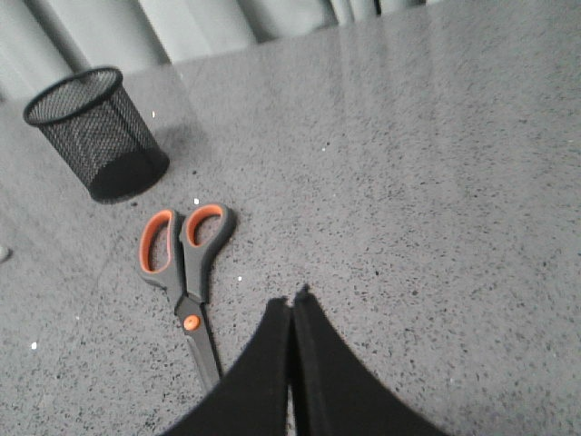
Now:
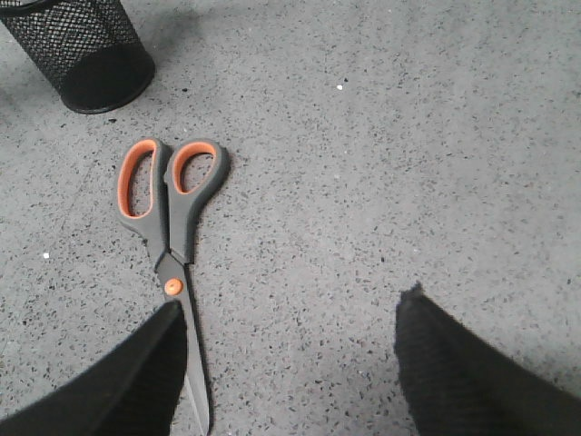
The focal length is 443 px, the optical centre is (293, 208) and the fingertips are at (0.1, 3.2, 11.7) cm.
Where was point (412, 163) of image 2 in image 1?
[392, 195]
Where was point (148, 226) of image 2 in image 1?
[167, 277]
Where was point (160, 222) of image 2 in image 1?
[177, 272]
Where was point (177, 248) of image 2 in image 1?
[193, 291]
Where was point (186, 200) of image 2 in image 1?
[199, 251]
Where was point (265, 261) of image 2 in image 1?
[272, 291]
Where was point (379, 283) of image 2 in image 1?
[375, 293]
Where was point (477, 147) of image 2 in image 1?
[445, 174]
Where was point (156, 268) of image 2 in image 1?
[176, 310]
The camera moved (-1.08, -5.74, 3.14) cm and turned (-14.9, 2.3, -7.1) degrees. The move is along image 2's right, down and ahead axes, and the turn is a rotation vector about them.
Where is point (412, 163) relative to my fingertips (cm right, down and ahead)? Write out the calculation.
Match in image 1: (392, 195)
Lens distortion: small
With the camera's turn undone = (392, 195) rotated by (14.9, -2.3, 7.1) degrees = (385, 89)
Parallax in y = 89 − 163 = -74 px
Pixels from centre = 89 − 208 = -119 px
Depth = (focal length × move down − pixels from centre × move ahead) / parallax = (443 × (-5.74) − (-119) × 3.14) / (-74) = (-2542.82 − (-373.66)) / (-74) = -2169.16 / (-74) = 29.3 cm
Right of the camera = (x − centre x) × depth / focal length = (412 − 293) × 29.3 / 443 = 7.9 cm
Down from the camera = (y − centre y) × depth / focal length = (163 − 208) × 29.3 / 443 = -3.0 cm
From the fingertips = (right, down, depth) − fingertips = (7.9, -3.0, 29.3) − (0.1, 3.2, 11.7) = (7.8, -6.2, 17.6) cm
Would the fingertips close on that exact spot? no
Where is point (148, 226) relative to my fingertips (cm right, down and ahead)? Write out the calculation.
Match in image 1: (167, 277)
Lens distortion: small
With the camera's turn undone = (167, 277) rotated by (14.9, -2.3, 7.1) degrees = (147, 144)
Parallax in y = 144 − 226 = -82 px
Pixels from centre = 144 − 208 = -64 px
Depth = (focal length × move down − pixels from centre × move ahead) / parallax = (443 × (-5.74) − (-64) × 3.14) / (-82) = (-2542.82 − (-200.96)) / (-82) = -2341.86 / (-82) = 28.6 cm
Right of the camera = (x − centre x) × depth / focal length = (148 − 293) × 28.6 / 443 = -9.4 cm
Down from the camera = (y − centre y) × depth / focal length = (226 − 208) × 28.6 / 443 = 1.2 cm
From the fingertips = (right, down, depth) − fingertips = (-9.4, 1.2, 28.6) − (0.1, 3.2, 11.7) = (-9.5, -2.0, 16.9) cm
Would the fingertips close on that exact spot? no
